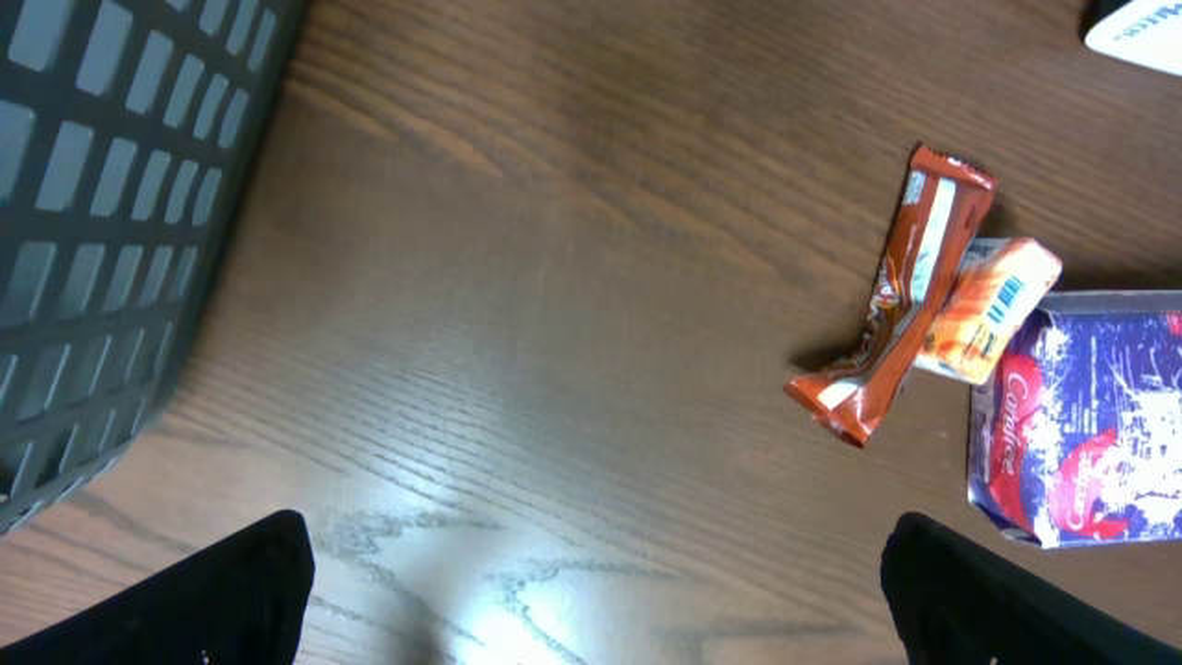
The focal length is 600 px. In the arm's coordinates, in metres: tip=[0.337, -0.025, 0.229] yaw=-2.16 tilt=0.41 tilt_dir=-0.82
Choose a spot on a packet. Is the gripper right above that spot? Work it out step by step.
Packet: pixel (846, 394)
Spot straight below the gripper: (549, 369)
Error right in the image ~ 0.154 m
Error up in the image ~ -0.008 m
Image right, in the arm's axes = (cos(yaw), sin(yaw)) = (cos(-2.16), sin(-2.16)) = (-0.556, -0.831)
Image up, in the arm's axes = (-sin(yaw), cos(yaw)) = (0.831, -0.556)
Move = error right * image right + error up * image up = 0.154 * (-0.556, -0.831) + (-0.008) * (0.831, -0.556) = (-0.092, -0.124) m
Target = tip + move = (0.337, -0.025) + (-0.092, -0.124) = (0.245, -0.149) m
Length of the move = sqrt((-0.092)**2 + (-0.124)**2) = 0.154 m
Lined up (within 0.02 m)? 0.154 >= 0.02, so no
